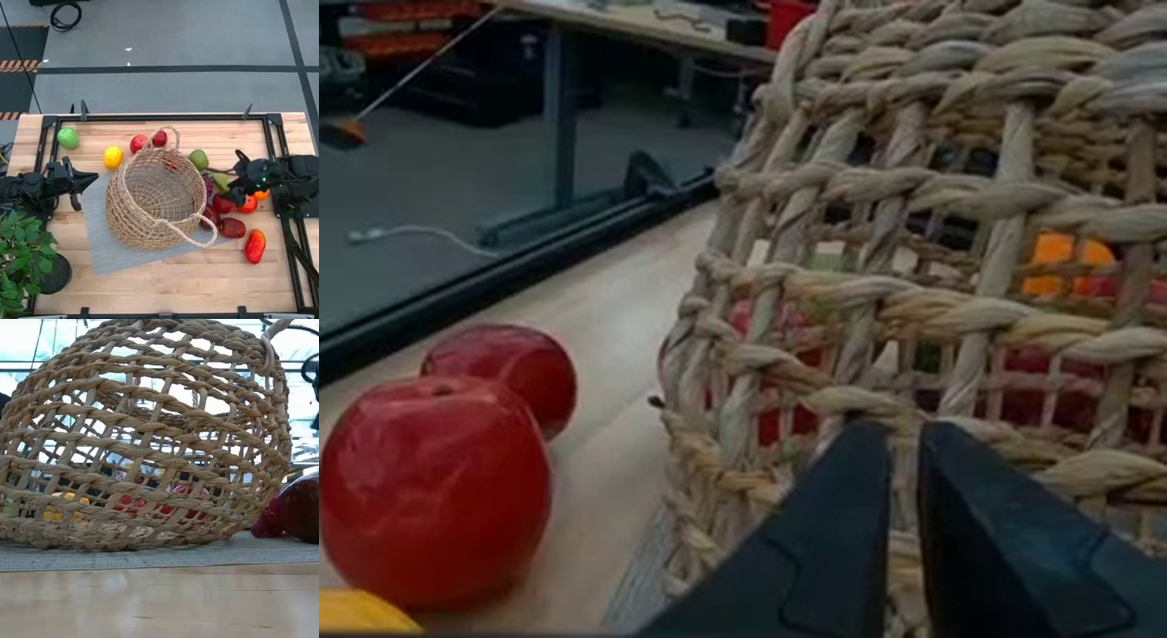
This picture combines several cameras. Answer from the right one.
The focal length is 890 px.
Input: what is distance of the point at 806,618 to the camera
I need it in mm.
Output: 61
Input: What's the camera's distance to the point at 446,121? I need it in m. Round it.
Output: 3.88
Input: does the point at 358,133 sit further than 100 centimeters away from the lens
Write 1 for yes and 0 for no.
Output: 1
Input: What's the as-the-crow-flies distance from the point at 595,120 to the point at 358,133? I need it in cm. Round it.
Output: 115
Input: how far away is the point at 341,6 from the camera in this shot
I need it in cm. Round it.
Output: 357
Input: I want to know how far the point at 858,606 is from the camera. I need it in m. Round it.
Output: 0.06
